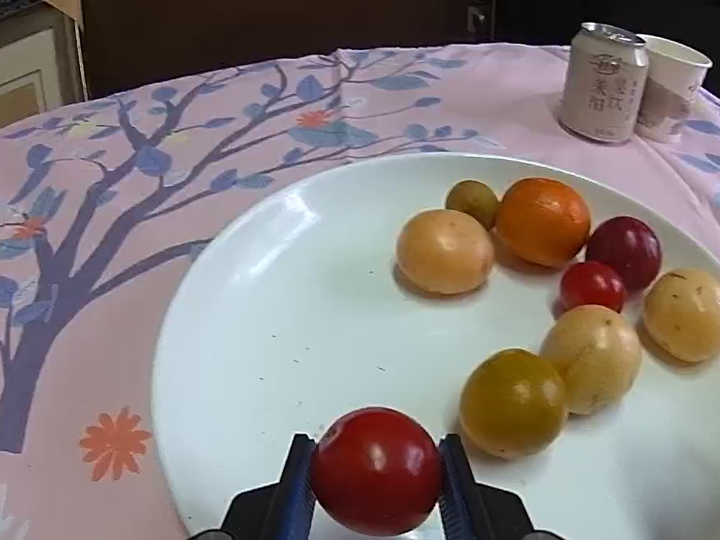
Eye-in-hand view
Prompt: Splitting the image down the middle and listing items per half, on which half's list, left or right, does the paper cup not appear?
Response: left

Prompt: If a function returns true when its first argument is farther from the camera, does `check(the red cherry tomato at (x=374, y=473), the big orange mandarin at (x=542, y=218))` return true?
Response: no

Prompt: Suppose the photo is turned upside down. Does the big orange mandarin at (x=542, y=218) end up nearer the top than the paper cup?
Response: yes

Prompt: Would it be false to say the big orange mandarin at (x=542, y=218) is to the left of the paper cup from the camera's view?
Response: no

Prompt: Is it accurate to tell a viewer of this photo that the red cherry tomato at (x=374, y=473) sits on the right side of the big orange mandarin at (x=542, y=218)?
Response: no

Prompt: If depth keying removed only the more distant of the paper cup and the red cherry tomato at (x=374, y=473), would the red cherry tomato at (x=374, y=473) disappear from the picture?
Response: no

